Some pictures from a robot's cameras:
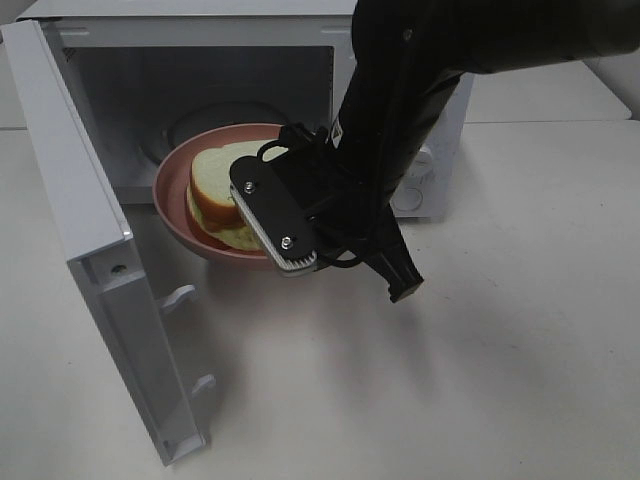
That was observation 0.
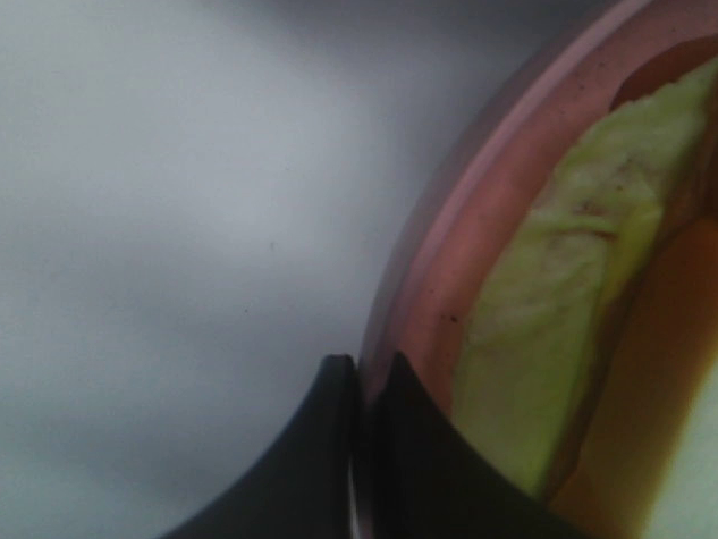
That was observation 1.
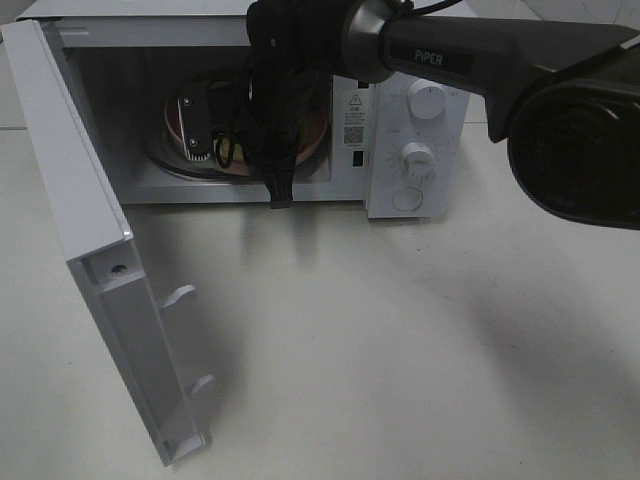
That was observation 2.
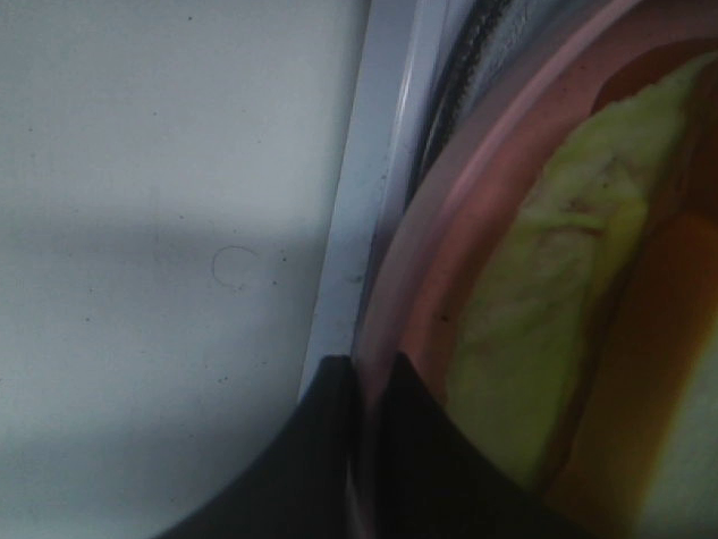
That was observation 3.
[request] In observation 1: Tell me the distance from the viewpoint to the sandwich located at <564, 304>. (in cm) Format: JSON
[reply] {"value_cm": 12.4}
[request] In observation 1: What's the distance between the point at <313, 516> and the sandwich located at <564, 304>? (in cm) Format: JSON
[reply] {"value_cm": 8.0}
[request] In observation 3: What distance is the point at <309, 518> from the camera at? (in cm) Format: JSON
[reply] {"value_cm": 6.4}
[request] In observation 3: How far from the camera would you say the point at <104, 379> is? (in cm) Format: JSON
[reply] {"value_cm": 17.0}
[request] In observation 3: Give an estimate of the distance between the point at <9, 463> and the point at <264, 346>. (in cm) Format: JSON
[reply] {"value_cm": 7.8}
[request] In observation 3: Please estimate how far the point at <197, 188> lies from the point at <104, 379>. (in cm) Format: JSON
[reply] {"value_cm": 6.2}
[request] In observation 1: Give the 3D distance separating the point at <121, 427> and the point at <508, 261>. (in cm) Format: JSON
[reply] {"value_cm": 17.2}
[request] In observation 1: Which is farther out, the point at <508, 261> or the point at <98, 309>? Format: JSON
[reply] {"value": "point at <98, 309>"}
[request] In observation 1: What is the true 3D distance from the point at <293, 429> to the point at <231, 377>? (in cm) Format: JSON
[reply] {"value_cm": 15.0}
